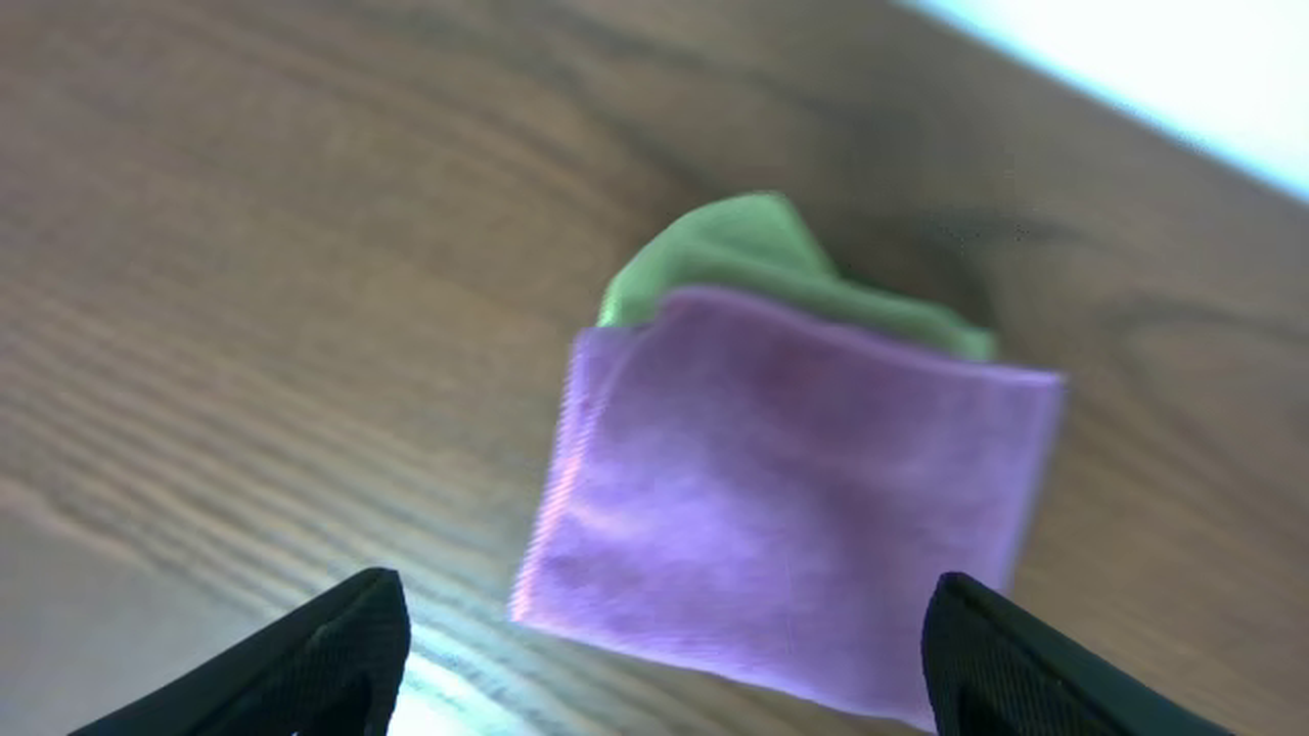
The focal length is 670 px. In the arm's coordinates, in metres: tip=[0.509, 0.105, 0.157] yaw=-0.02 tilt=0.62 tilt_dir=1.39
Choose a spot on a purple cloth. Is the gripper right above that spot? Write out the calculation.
Purple cloth: at (798, 469)
Spot straight below the gripper: (615, 533)
Offset right in the picture ≈ 0.058 m
Offset up in the picture ≈ 0.020 m
Picture right, in the arm's axes = (cos(yaw), sin(yaw)) = (cos(-0.02), sin(-0.02)) = (1.000, -0.020)
Picture up, in the arm's axes = (-sin(yaw), cos(yaw)) = (0.020, 1.000)
Move = offset right × picture right + offset up × picture up = 0.058 × (1.000, -0.020) + 0.020 × (0.020, 1.000) = (0.058, 0.019) m
New position = tip + move = (0.509, 0.105) + (0.058, 0.019) = (0.567, 0.124) m
Length of the move = √(0.058² + 0.019²) = 0.061 m
Lined up (within 0.02 m)? 0.061 ≥ 0.02, so no
